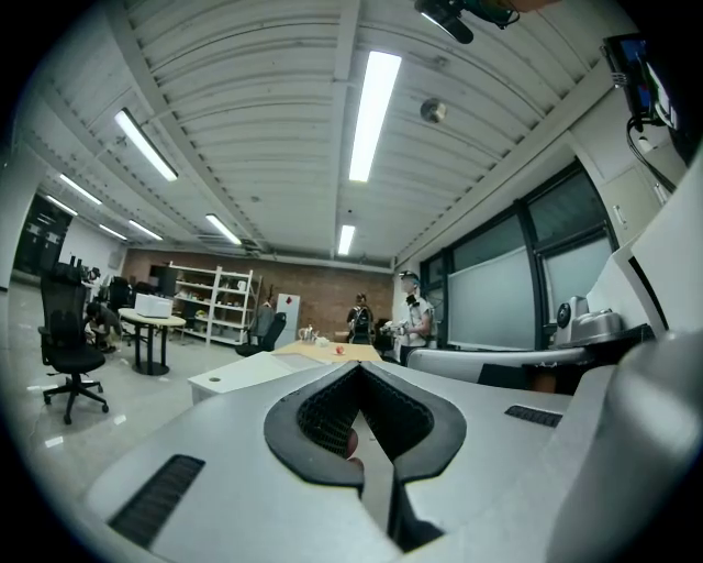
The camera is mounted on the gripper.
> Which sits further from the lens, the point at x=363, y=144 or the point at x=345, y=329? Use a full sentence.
Measured from the camera, the farther of the point at x=345, y=329 and the point at x=363, y=144 is the point at x=345, y=329.
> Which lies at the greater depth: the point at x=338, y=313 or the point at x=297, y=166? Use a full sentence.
Comparing the point at x=297, y=166 and the point at x=338, y=313, the more distant object is the point at x=338, y=313.
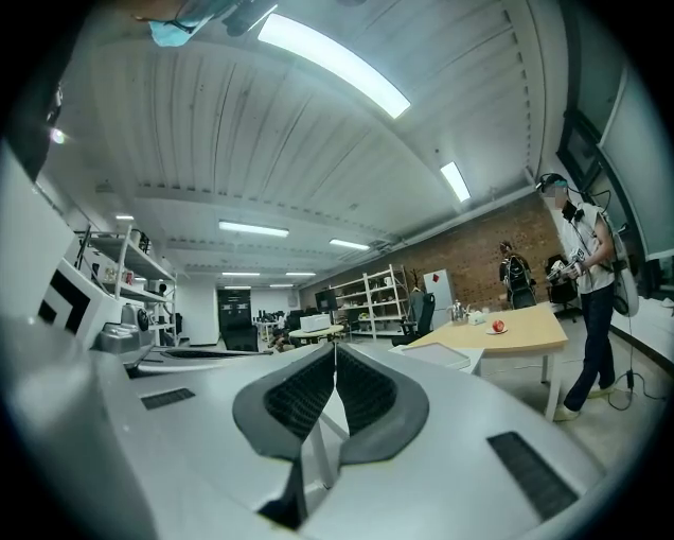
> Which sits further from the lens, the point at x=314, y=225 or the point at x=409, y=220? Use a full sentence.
Measured from the camera, the farther of the point at x=409, y=220 and the point at x=314, y=225 is the point at x=409, y=220.
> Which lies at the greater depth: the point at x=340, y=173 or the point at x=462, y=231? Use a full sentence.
Comparing the point at x=462, y=231 and the point at x=340, y=173, the more distant object is the point at x=462, y=231.
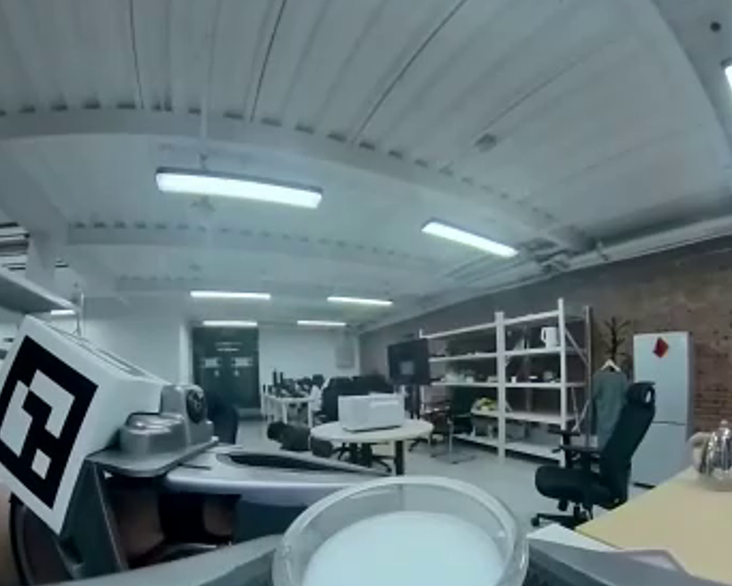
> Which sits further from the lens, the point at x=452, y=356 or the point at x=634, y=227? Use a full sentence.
Measured from the camera, the farther of the point at x=634, y=227 and the point at x=452, y=356 is the point at x=452, y=356.
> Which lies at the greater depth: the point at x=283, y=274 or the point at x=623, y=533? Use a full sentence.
Comparing the point at x=623, y=533 and the point at x=283, y=274, the more distant object is the point at x=283, y=274.
